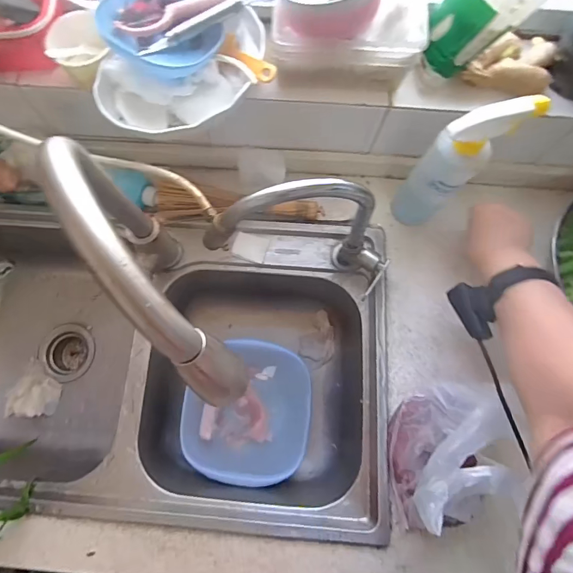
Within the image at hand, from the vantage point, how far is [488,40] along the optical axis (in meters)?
0.465

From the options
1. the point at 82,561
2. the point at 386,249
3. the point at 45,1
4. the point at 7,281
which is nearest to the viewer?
the point at 45,1

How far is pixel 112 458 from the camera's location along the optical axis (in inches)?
21.81

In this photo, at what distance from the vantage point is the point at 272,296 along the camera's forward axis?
2.815 ft

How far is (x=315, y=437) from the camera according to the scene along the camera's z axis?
0.713 metres

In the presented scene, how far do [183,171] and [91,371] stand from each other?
437mm

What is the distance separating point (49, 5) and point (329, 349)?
0.652 m

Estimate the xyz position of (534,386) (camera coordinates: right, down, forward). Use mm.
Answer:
(240, 95, 417)

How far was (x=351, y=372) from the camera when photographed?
70.9cm

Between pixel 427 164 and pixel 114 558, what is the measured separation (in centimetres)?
64.2

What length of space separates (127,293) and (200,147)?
1.457 ft

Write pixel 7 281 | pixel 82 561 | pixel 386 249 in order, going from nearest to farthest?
1. pixel 82 561
2. pixel 386 249
3. pixel 7 281

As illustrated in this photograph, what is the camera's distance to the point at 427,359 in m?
0.596

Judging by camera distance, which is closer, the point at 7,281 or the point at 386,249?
the point at 386,249

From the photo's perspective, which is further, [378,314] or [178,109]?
[378,314]

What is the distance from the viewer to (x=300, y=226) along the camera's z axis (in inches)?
24.72

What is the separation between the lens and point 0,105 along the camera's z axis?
0.559 meters

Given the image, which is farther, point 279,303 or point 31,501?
point 279,303

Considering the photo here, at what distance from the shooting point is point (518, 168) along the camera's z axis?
650 millimetres

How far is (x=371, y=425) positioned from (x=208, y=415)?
25.3 centimetres

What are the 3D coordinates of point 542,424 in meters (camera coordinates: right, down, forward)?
(0.235, 0.125, 0.399)

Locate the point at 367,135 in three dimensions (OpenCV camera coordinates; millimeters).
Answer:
(120, -230, 597)

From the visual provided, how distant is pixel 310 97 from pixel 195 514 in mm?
586
